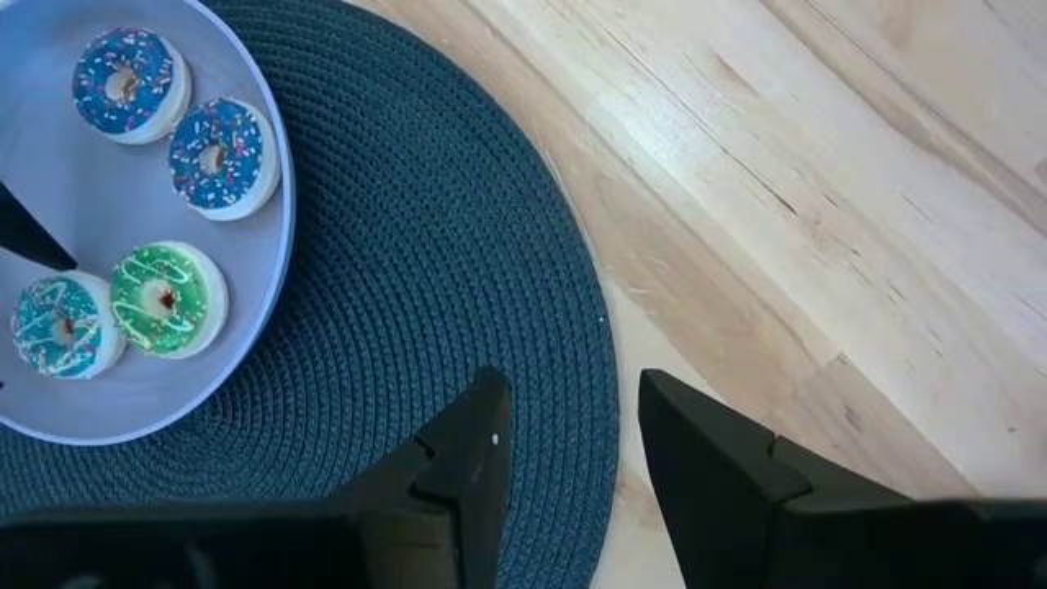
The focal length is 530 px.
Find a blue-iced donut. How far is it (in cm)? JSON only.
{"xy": [133, 84], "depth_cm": 22.3}
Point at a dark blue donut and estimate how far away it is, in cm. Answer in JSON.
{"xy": [128, 48], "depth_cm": 22.4}
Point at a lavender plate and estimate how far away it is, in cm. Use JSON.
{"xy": [89, 182], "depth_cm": 24.0}
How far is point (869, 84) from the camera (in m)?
0.190
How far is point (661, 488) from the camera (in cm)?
9.3
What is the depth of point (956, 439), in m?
0.183
